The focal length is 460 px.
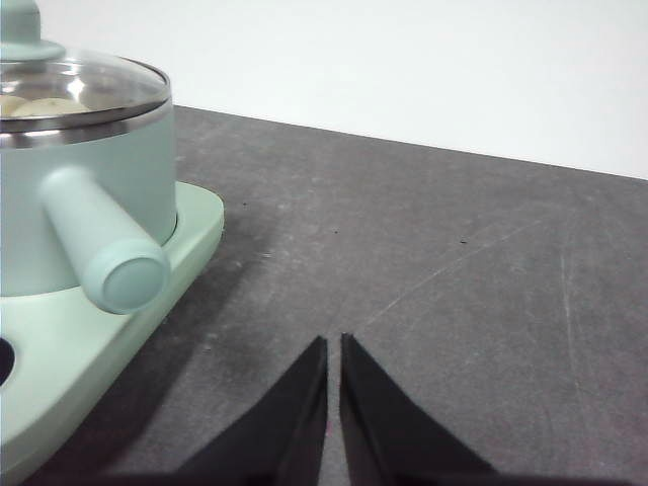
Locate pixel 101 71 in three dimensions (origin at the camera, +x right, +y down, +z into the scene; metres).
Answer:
(-0.147, -0.109, 0.294)

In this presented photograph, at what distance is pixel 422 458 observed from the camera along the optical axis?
6.9 centimetres

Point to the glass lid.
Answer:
(87, 87)

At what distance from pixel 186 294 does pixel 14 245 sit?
0.434 ft

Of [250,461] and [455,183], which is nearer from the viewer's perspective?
[250,461]

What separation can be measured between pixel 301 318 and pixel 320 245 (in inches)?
4.14

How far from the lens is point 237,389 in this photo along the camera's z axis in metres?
0.27

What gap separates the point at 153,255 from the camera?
174mm

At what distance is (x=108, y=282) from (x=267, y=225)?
0.28 meters

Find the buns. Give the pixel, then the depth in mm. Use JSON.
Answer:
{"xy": [41, 104], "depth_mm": 261}

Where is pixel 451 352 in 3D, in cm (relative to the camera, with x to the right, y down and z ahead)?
(8.3, 7.8, 31.9)

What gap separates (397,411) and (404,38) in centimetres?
65.7

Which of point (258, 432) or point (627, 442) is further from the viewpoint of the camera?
point (627, 442)

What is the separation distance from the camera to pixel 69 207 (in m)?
0.20

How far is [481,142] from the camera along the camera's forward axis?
0.70 m

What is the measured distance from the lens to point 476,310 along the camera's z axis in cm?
36.4

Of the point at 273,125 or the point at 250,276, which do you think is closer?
the point at 250,276

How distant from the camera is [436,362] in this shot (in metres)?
0.31

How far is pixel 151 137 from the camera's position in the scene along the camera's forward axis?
249 mm
